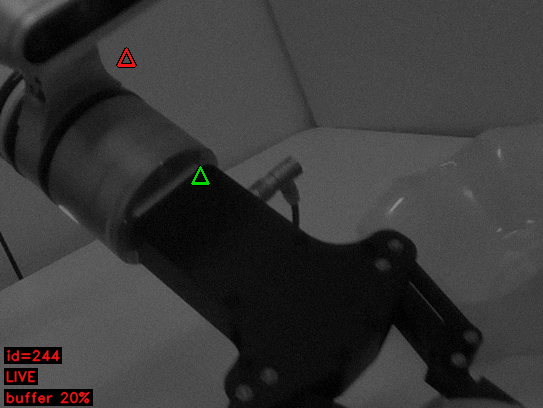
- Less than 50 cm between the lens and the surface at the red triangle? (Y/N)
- N
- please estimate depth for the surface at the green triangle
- 32.3 cm
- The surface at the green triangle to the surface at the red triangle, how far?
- 58.8 cm
